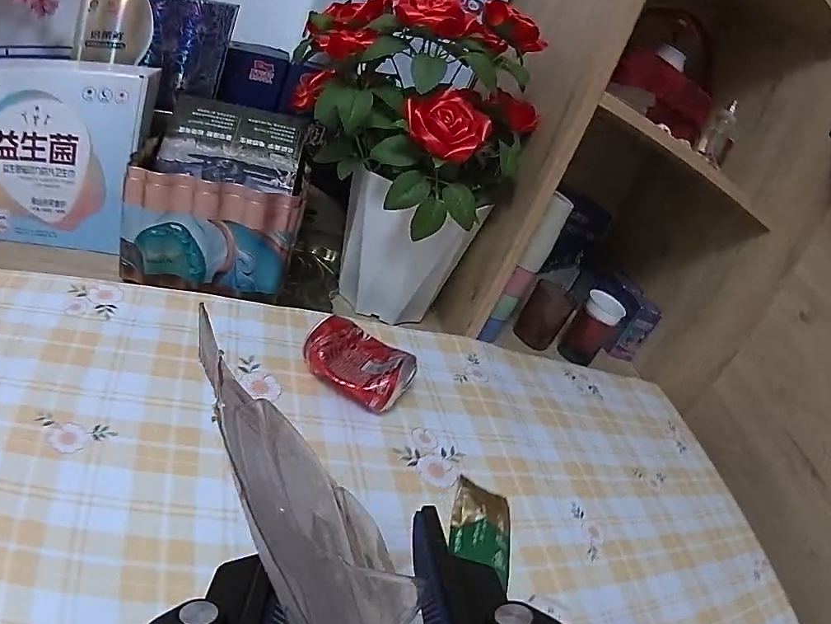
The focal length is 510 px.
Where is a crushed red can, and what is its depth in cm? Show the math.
Pixel: (363, 367)
Endpoints: (309, 335), (404, 390)
Size in the image = sqrt((404 - 309)^2 + (390 - 335)^2) = 110 px
True size: about 9.8 cm
Distance = focal length * true size / size in the image = 510 * 9.8 / 110 = 45.4 cm
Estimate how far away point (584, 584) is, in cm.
39.9
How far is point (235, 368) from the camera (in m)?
0.464
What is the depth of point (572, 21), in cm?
44.3
